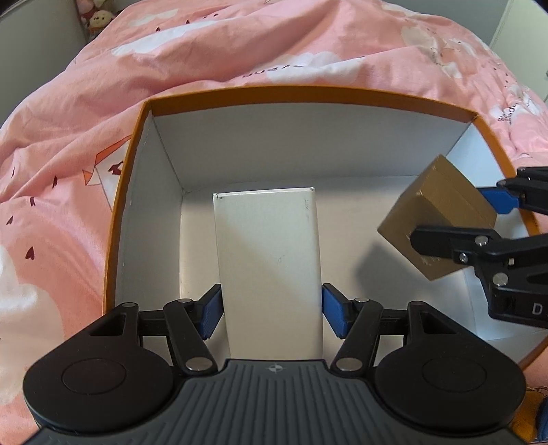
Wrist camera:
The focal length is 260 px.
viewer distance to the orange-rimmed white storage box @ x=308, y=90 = 0.161 m
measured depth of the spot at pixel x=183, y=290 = 0.206 m
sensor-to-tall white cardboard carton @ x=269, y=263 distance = 0.129 m
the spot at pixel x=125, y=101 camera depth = 0.253 m
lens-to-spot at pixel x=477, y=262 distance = 0.092 m
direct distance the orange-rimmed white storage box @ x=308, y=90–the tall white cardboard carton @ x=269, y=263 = 0.122 m
